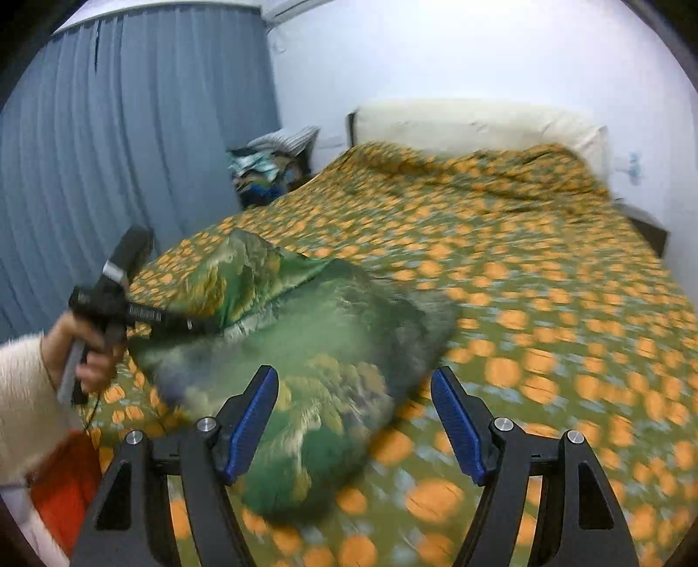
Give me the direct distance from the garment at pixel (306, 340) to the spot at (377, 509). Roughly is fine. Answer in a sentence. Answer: I'd say 7 in.
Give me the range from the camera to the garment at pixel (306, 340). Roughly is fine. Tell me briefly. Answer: Looks like 10 in.
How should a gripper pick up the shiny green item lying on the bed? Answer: Pinch a fold gently and lift slowly
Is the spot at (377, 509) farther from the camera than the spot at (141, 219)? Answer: No.
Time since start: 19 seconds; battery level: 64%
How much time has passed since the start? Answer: 19 seconds
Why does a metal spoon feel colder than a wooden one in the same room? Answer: Metal conducts heat away from your hand faster than wood does.
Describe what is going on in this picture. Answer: A person's hand on the left holds a black handheld gripper over a shiny green patterned item on a bed with an orange-dotted cover, with another gripper's blue-padded jaws in the foreground.
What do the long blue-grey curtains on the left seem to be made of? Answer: Woven fabric
